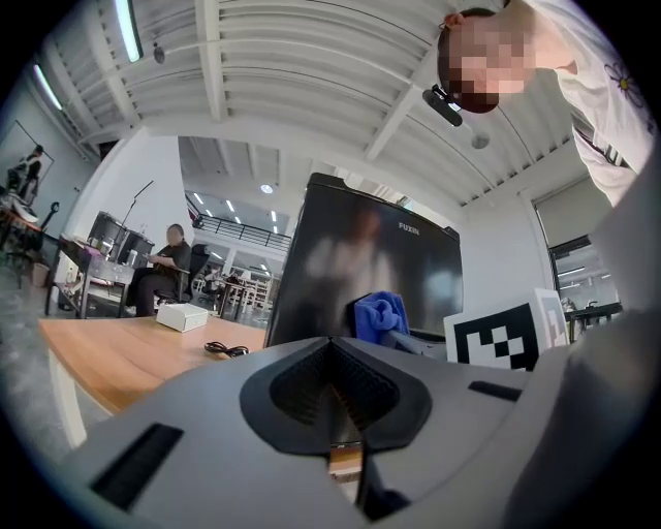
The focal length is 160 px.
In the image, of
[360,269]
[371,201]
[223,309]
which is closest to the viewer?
[360,269]

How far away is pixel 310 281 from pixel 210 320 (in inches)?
39.10

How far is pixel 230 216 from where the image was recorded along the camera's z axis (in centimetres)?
537.2

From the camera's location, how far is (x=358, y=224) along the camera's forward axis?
0.860ft

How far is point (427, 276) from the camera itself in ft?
0.912

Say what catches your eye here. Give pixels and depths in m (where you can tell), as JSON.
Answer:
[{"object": "cloth", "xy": [381, 312], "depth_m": 0.199}, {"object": "black cable", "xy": [224, 350]}, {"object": "desk", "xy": [107, 271]}, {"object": "white box", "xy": [182, 316]}]

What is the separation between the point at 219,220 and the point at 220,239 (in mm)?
836

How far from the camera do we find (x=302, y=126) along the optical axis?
1528mm

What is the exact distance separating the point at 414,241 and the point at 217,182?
6.986 meters

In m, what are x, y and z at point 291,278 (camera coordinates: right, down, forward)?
(-0.053, 0.024, 0.217)

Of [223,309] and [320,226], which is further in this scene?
[223,309]

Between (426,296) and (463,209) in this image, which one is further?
(463,209)

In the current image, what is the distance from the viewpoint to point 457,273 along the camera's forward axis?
0.314 meters

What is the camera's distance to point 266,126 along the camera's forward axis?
4.727ft

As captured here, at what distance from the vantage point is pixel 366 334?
0.663ft

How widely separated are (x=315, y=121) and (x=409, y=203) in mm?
3677

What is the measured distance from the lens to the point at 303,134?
5.041 ft

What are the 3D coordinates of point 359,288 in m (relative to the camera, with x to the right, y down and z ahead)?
(0.047, 0.042, 0.237)
